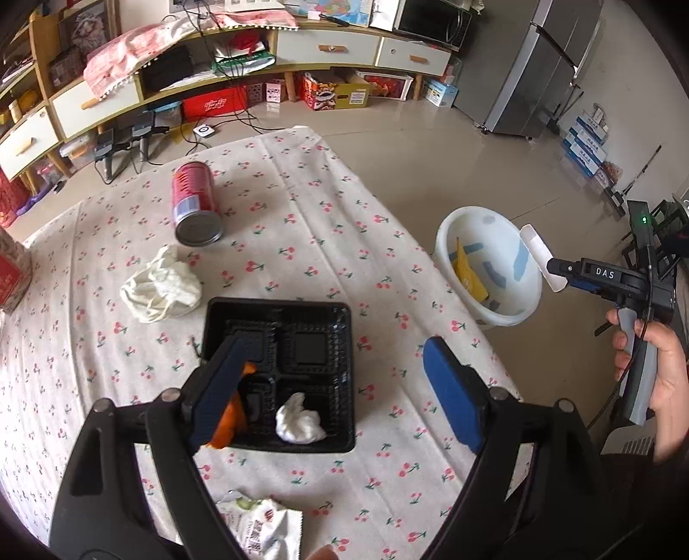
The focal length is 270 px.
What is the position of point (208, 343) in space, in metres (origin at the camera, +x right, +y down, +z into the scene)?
(-0.094, 0.054, 0.178)

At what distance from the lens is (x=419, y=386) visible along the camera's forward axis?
210 mm

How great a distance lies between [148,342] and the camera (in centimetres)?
19.4

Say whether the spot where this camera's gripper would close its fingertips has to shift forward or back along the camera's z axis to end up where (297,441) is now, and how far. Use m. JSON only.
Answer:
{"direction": "forward", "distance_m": 0.026}

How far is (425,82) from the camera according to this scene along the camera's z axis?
1.266 metres

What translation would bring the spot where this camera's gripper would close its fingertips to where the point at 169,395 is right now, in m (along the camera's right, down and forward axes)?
(-0.052, 0.005, -0.065)

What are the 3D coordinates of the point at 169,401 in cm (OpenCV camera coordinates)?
(-5.1, 4.1, 6.4)

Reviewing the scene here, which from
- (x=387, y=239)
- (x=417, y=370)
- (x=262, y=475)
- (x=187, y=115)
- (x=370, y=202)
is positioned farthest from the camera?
(x=187, y=115)

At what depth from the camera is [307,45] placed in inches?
30.25

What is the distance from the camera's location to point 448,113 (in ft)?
4.196

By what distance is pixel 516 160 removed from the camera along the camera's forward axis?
1177 millimetres

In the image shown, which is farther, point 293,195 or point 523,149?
point 523,149

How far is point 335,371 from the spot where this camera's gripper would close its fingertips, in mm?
87

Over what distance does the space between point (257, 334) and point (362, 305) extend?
97 millimetres

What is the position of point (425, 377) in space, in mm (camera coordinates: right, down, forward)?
(82, 95, 214)

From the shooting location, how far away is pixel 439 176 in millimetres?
896

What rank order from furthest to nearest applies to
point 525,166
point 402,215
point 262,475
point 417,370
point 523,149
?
1. point 523,149
2. point 525,166
3. point 402,215
4. point 417,370
5. point 262,475

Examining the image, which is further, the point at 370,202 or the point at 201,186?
the point at 370,202

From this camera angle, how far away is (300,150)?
0.345m

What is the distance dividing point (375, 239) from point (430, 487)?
261 millimetres

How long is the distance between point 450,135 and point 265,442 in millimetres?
1395

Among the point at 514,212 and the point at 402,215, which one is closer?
the point at 402,215

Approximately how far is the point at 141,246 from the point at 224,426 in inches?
8.40

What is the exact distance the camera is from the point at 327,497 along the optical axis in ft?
0.502

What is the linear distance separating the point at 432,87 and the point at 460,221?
142.7 centimetres

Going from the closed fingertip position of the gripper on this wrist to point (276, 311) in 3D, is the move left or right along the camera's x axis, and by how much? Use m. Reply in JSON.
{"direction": "left", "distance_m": 0.044}

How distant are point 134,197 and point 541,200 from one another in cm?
154.8
